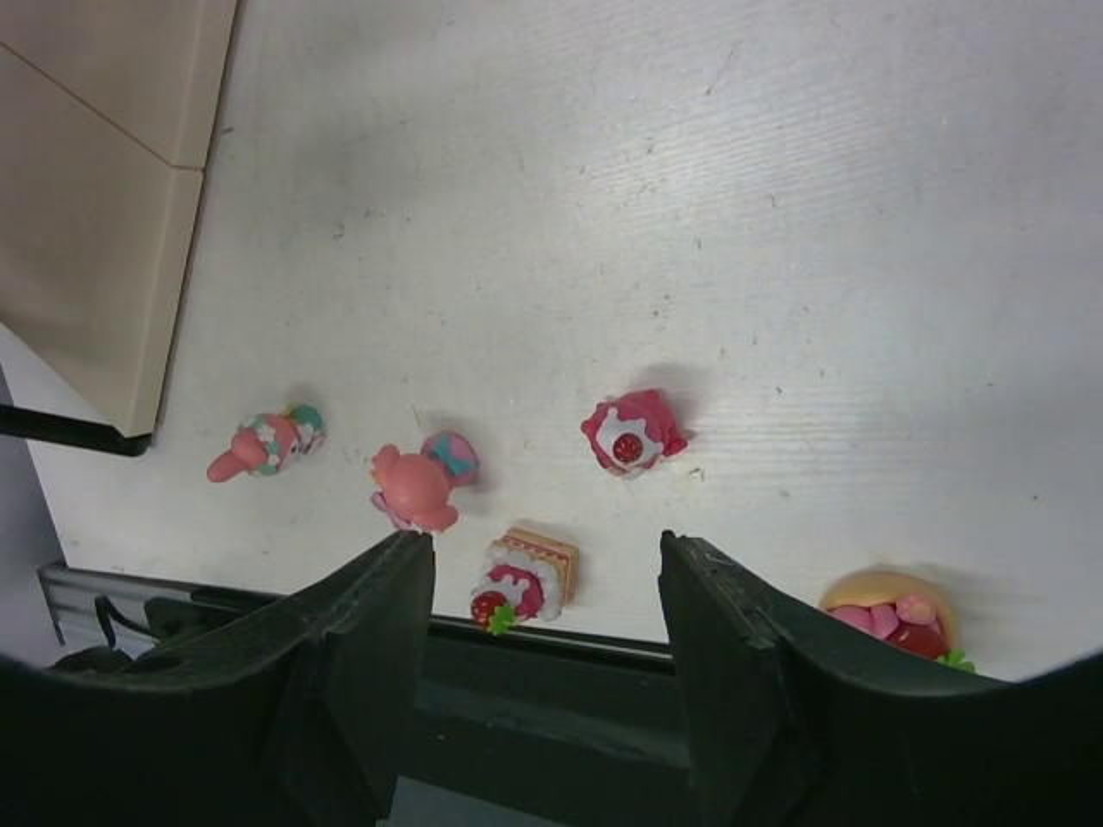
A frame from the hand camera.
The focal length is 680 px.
estimated depth of the figurine at 266,443 ... 43 cm
the strawberry cake toy at 629,429 grasp width ... 4 cm
the figurine at 266,443 width, estimated ... 4 cm
dist the figurine at 266,443 to the strawberry cake toy at 629,429 ... 25 cm
the figurine at 266,443 maximum length ... 8 cm
